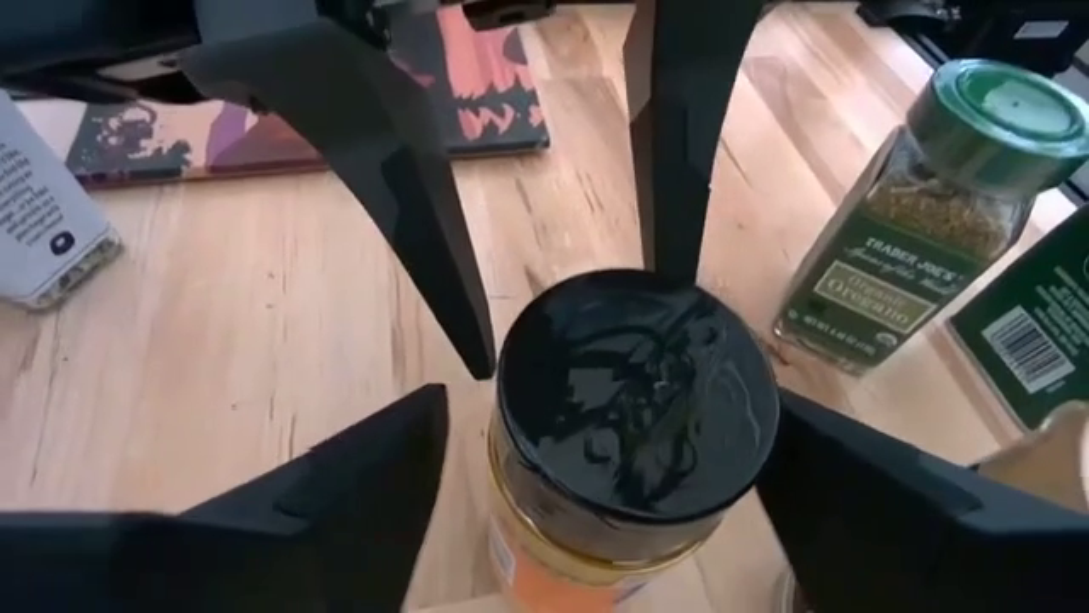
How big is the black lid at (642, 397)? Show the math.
Physical size ≈ 3.9 cm
Opposite edges: (501, 354), (772, 438)
Size in the image = √((772 - 501)² + (438 - 354)²) = 284 px
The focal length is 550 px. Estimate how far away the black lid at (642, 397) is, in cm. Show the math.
Distance from the camera = focal length · physical size / size in the image = 550 · 3.9 / 284 = 7.6 cm
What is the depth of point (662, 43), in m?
0.093
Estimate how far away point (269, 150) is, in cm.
25.6
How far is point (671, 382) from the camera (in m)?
0.076
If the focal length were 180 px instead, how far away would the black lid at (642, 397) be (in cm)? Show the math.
Distance from the camera = focal length · physical size / size in the image = 180 · 3.9 / 284 = 2.5 cm
